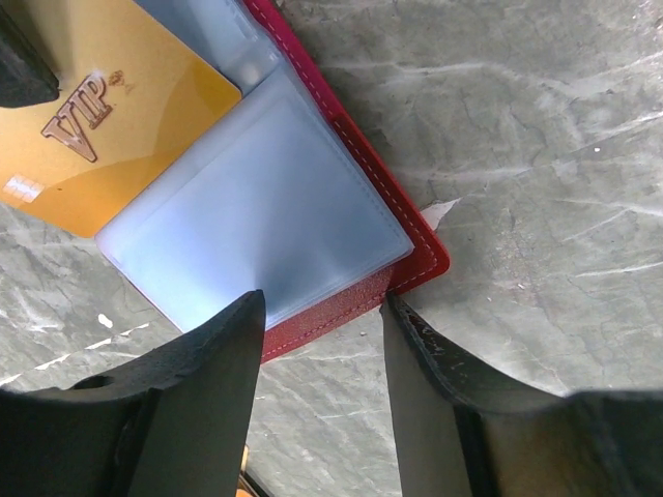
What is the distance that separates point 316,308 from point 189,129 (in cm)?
6.9

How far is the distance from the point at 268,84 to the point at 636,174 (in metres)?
0.100

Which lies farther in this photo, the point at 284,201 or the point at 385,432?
the point at 385,432

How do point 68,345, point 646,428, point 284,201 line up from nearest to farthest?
point 646,428 → point 284,201 → point 68,345

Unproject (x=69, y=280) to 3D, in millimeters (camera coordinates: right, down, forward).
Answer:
(-107, 13, 185)

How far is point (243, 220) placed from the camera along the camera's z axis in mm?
139

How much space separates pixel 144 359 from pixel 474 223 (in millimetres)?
95

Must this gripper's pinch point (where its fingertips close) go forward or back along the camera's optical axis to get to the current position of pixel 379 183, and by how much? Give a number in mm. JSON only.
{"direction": "back", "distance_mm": 20}

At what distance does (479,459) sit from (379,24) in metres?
0.103

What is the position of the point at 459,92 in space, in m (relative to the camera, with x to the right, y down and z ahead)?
(0.034, -0.041, 0.117)

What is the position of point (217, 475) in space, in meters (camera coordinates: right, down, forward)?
(-0.024, 0.048, 0.095)

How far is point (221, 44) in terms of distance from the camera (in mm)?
116

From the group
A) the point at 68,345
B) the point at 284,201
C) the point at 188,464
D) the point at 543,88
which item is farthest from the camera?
the point at 68,345

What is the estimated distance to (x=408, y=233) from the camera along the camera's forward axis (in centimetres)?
13.5

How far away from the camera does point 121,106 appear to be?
12.1 centimetres

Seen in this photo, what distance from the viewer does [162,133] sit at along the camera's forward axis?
0.420ft

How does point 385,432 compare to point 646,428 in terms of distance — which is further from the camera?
point 385,432

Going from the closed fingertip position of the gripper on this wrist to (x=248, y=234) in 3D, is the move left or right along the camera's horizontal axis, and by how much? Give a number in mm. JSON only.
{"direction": "left", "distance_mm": 23}

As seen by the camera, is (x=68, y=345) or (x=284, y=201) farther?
(x=68, y=345)

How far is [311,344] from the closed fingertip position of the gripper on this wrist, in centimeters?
2.7

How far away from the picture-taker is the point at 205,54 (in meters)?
0.118

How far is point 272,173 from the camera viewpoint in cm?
13.0

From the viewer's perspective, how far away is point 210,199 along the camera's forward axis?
0.138 m

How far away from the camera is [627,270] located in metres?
0.127

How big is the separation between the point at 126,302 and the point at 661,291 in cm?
18.8

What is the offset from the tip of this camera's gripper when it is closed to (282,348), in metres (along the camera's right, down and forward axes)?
(-0.016, 0.019, 0.020)

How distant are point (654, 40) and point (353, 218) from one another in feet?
0.277
